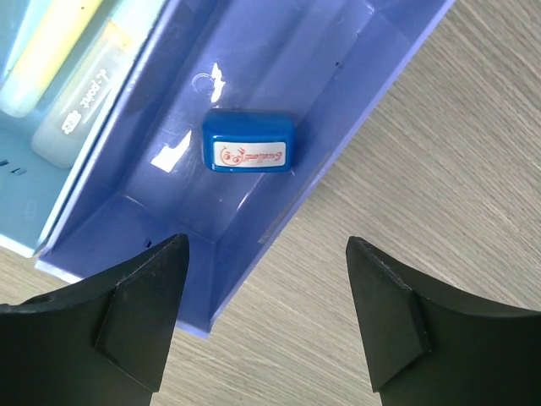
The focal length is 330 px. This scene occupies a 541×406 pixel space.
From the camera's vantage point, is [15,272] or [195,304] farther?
[15,272]

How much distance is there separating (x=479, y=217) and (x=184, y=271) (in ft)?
0.621

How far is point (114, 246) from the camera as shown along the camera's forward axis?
0.160 m

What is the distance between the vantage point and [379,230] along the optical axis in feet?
0.704

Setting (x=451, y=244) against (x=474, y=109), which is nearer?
(x=474, y=109)

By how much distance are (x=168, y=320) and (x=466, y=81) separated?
195 mm

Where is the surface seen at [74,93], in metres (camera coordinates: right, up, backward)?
(-0.105, 0.058, -0.175)

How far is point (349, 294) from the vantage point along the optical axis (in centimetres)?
23.2

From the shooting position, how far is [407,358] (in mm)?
82

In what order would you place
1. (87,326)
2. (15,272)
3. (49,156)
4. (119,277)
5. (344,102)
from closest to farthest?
(87,326), (119,277), (344,102), (49,156), (15,272)

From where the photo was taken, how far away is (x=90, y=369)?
0.234 ft

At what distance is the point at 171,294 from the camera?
0.124m

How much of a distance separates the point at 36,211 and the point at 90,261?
0.111 feet

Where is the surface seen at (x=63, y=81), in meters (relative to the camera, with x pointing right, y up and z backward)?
(-0.110, 0.064, -0.174)

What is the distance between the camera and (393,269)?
10.1 cm

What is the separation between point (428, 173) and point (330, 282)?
95 millimetres

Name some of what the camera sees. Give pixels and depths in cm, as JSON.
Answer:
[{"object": "purple-blue bin", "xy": [254, 51], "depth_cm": 17.0}]

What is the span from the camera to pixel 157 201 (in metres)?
0.198
